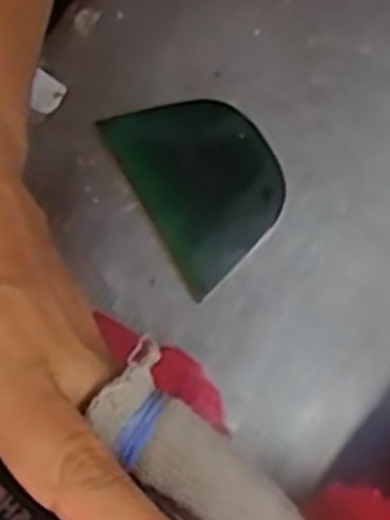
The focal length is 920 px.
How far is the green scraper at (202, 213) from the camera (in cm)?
37.8
